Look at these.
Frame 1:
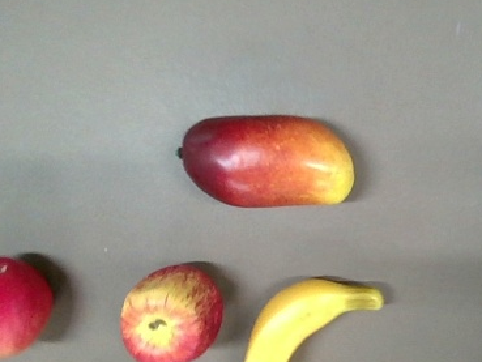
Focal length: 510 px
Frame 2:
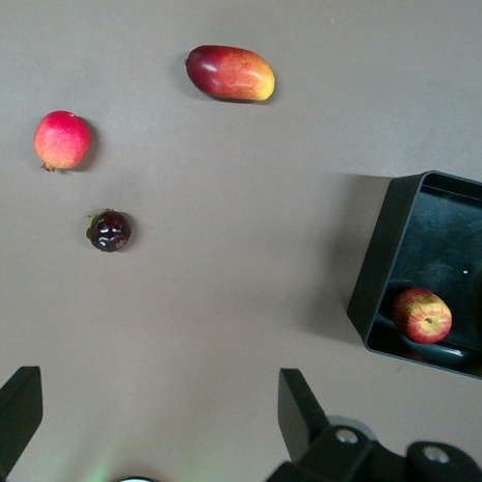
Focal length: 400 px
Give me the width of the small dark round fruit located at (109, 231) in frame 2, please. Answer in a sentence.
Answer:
To fit around the small dark round fruit located at (109, 231) in frame 2, the fingers should spread 57 mm.
